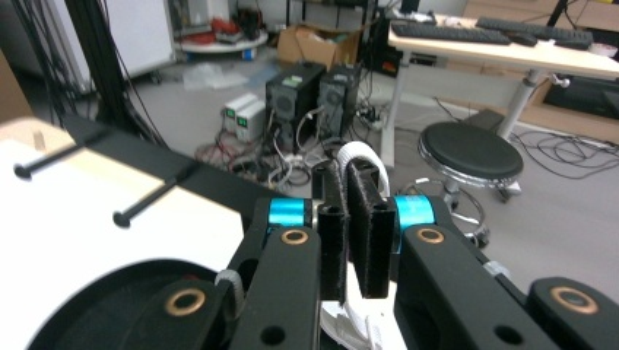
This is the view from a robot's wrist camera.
Which is nearest the camera out of the point at (546, 47) and the point at (304, 250)? Tell me briefly.

The point at (304, 250) sits closer.

How much is the distance from the point at (432, 232) to the point at (546, 47)? Tell me briefly.

148.9 cm

I'd like the distance from the camera to the point at (482, 201). Tell me briefly.

Its depth is about 147.2 cm.

